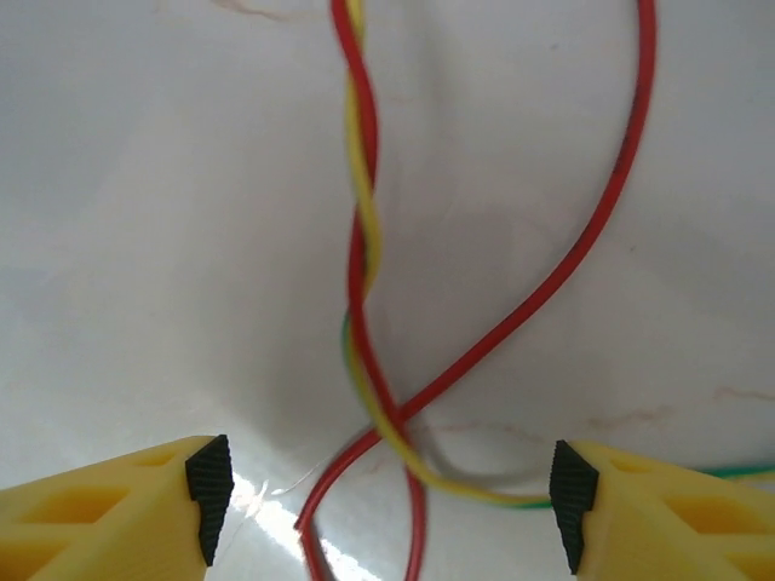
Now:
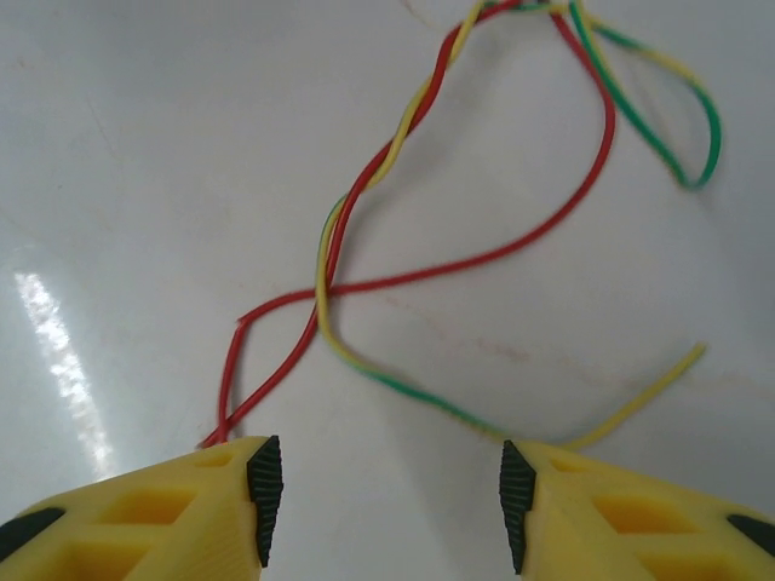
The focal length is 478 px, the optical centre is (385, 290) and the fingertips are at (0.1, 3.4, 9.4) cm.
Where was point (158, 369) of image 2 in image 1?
out of view
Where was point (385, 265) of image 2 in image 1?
[434, 359]
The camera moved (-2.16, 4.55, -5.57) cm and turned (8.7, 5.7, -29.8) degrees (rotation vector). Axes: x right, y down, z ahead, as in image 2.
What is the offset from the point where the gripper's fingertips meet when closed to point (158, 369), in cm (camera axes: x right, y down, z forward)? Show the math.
Match in image 1: out of view, so can't triangulate
Depth by eye ≈ 15.8 cm
Right of the camera = (x - centre x) * depth / focal length = (158 - 385) * 15.8 / 478 = -7.5 cm
Down from the camera = (y - centre y) * depth / focal length = (369 - 290) * 15.8 / 478 = 2.6 cm
From the fingertips = (right, down, depth) - fingertips = (-7.5, 2.6, 15.8) - (0.1, 3.4, 9.4) = (-7.6, -0.8, 6.4) cm
If I closed now, would that point be between the fingertips? no
